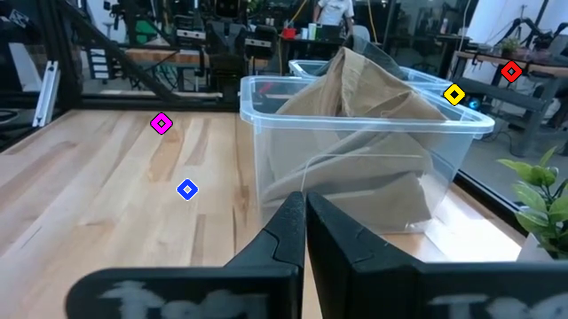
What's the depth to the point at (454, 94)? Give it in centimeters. 321.9 centimetres.
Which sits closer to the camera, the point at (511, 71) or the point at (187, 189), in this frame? The point at (187, 189).
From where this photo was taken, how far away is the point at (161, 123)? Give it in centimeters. 62.5 centimetres.
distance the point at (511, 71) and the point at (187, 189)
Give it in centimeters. 403.7 centimetres.
